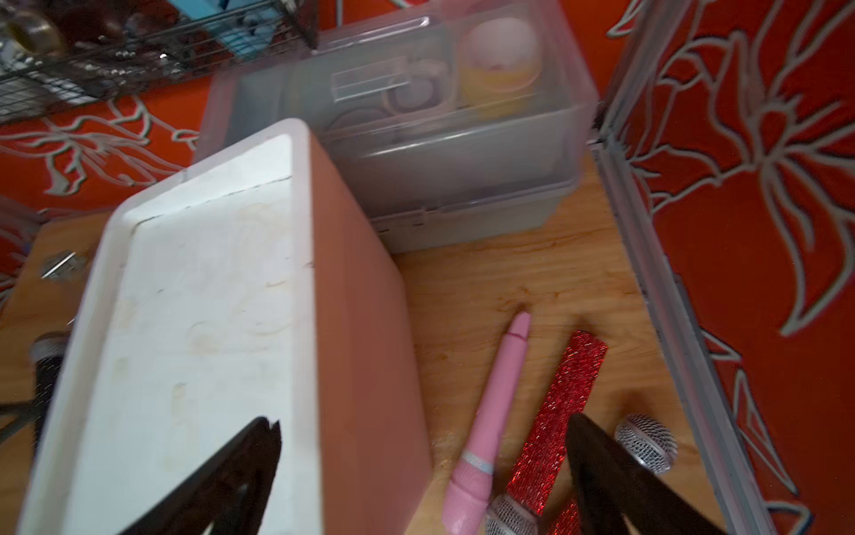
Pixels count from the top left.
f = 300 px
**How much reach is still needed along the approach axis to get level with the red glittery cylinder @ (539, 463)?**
about 13 cm

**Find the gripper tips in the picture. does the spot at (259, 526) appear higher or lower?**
lower

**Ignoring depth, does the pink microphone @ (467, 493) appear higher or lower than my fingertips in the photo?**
lower

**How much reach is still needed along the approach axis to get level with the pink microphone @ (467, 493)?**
about 12 cm

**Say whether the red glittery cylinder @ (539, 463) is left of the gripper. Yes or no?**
no

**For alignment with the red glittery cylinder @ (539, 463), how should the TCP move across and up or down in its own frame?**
right by 12 cm, down by 23 cm

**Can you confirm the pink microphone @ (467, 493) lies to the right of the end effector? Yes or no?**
yes

